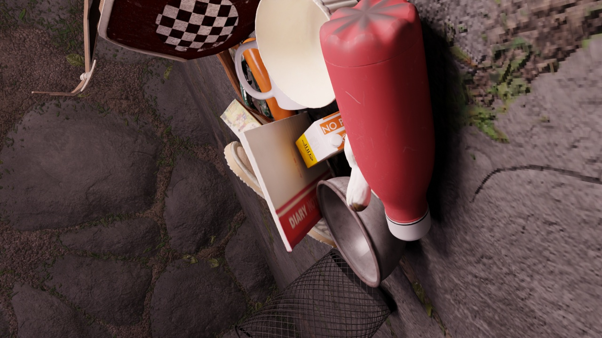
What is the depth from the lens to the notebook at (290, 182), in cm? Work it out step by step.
Edge pixels: (241, 132), (291, 251)
Real size across the view ≈ 17.6 cm
Apparent size = √((291 - 241)² + (251 - 132)²) = 129 px
Focal length ≈ 430 px
Depth = focal length · real size / apparent size = 430 · 17.6 / 129 = 58.7 cm
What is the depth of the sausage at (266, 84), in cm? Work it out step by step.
Edge pixels: (244, 40), (287, 117)
Real size across the view ≈ 14.9 cm
Apparent size = √((287 - 244)² + (117 - 40)²) = 88 px
Depth = focal length · real size / apparent size = 430 · 14.9 / 88 = 72.8 cm
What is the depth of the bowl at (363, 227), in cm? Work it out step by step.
Edge pixels: (320, 181), (380, 284)
Real size across the view ≈ 14.9 cm
Apparent size = √((380 - 320)² + (284 - 181)²) = 119 px
Depth = focal length · real size / apparent size = 430 · 14.9 / 119 = 53.8 cm
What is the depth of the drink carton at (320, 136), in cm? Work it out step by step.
Edge pixels: (298, 149), (344, 127)
Real size across the view ≈ 6.4 cm
Apparent size = √((344 - 298)² + (149 - 127)²) = 51 px
Depth = focal length · real size / apparent size = 430 · 6.4 / 51 = 54.0 cm
